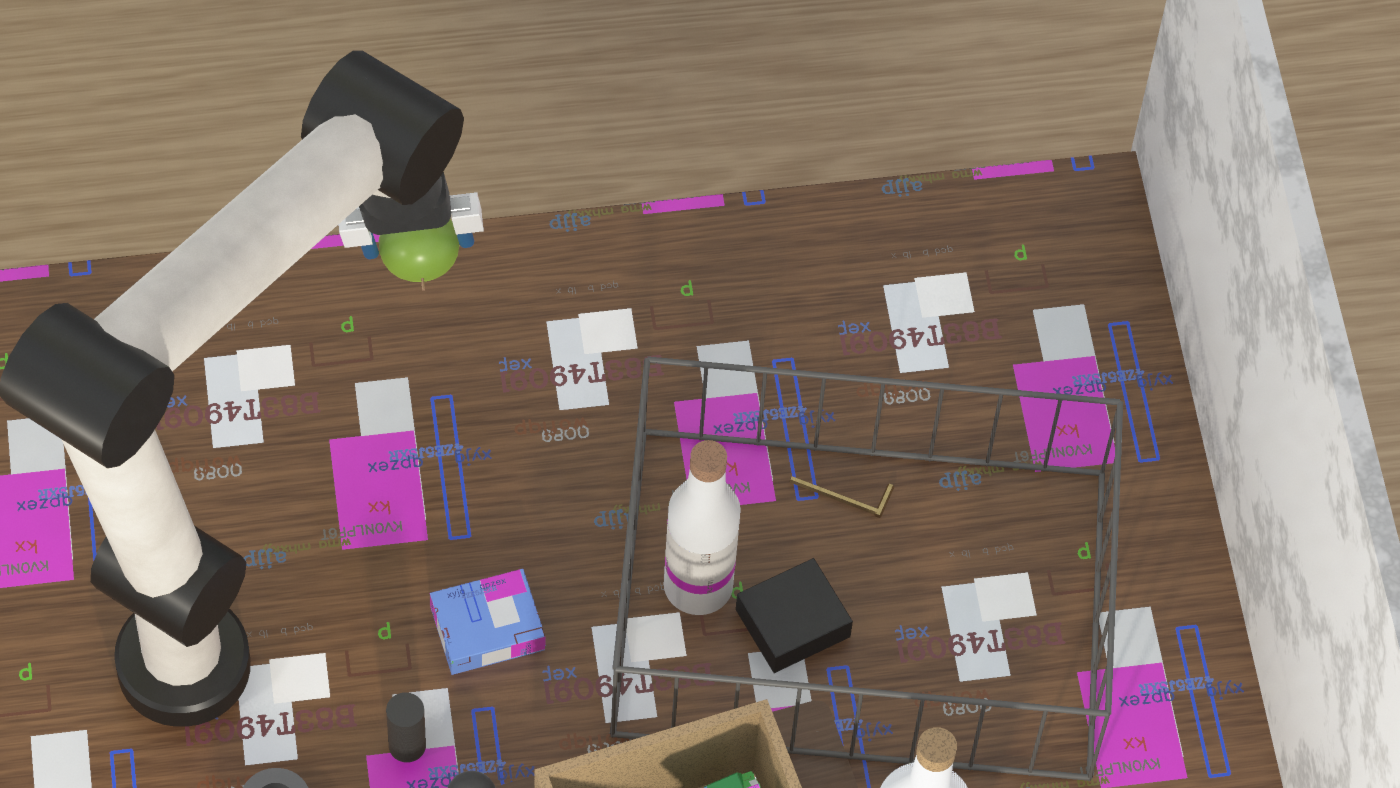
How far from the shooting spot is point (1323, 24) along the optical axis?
190.58 inches

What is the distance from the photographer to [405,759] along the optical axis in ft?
11.488

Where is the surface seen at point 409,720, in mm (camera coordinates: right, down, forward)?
(-240, 269, 3448)

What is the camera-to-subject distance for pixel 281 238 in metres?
3.111

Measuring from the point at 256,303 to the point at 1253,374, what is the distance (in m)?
0.892

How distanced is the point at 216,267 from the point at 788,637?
0.702 meters

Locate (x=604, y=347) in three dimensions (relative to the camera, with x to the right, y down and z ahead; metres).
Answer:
(-0.085, -0.041, 3.710)

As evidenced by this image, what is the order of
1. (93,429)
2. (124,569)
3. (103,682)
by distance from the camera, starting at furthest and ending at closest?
(103,682)
(124,569)
(93,429)

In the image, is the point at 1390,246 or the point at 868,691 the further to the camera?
the point at 1390,246

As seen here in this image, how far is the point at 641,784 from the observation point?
345.5 cm

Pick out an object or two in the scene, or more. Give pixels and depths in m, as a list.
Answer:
- bottle [702, 534]: 3.459 m

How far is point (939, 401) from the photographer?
140.63 inches

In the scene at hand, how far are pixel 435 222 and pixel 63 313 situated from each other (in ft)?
1.457

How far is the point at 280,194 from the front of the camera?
3.123 meters

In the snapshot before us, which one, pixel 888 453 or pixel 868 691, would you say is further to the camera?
pixel 888 453

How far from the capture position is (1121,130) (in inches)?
187.36

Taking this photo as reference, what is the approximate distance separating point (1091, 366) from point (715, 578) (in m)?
0.425

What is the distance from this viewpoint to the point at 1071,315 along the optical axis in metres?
3.744
